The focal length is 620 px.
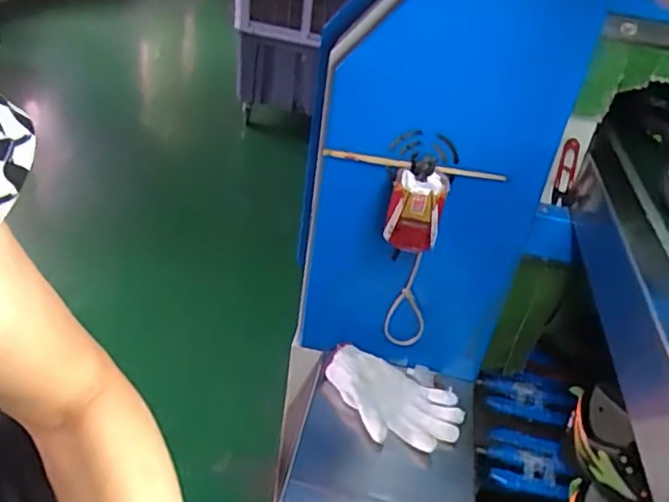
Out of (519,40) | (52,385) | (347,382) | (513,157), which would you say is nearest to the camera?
(52,385)

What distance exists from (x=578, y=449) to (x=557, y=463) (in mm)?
52

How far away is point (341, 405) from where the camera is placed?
2.898 ft

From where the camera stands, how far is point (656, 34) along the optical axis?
676 mm

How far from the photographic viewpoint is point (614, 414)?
79.6cm

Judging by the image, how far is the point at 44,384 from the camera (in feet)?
1.145

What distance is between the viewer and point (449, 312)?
0.934 metres

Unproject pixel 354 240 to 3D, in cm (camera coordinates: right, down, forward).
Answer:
(2.8, -1.5, 86.3)

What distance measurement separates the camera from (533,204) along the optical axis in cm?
80.9

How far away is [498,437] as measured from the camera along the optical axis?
2.960 ft

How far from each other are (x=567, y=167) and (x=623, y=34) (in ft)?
0.543

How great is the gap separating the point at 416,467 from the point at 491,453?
0.427 ft

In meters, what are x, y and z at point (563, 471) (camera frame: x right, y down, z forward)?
(0.321, 0.309, 0.868)

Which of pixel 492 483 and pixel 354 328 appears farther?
pixel 354 328

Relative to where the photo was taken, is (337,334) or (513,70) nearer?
(513,70)

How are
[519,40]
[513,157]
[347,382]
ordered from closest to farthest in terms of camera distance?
[519,40] < [513,157] < [347,382]

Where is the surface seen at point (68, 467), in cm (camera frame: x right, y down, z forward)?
(-17.1, 13.9, 39.9)

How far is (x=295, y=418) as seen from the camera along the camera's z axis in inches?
40.36

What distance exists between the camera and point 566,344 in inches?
40.56

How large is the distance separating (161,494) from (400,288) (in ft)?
1.756

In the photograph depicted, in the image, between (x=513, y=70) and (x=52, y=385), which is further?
(x=513, y=70)

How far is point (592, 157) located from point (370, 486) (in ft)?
1.685

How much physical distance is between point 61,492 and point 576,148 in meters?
0.662
